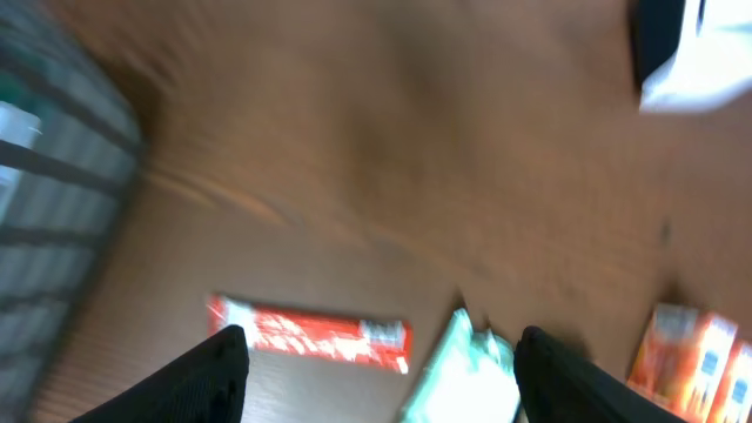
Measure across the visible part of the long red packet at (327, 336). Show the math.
Physical size ≈ 16.1 cm
Edge pixels: (209, 319), (410, 348)
Size in the image = √((410 − 209)² + (348 − 319)²) = 203 px
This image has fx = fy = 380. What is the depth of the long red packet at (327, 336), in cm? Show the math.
Depth = focal length × physical size ÷ size in the image = 380 × 16.1 ÷ 203 = 30.1 cm
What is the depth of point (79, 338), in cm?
28.3
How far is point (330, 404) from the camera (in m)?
0.298
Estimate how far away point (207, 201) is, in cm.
30.7
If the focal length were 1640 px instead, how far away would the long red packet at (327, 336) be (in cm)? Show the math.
Depth = focal length × physical size ÷ size in the image = 1640 × 16.1 ÷ 203 = 130.1 cm
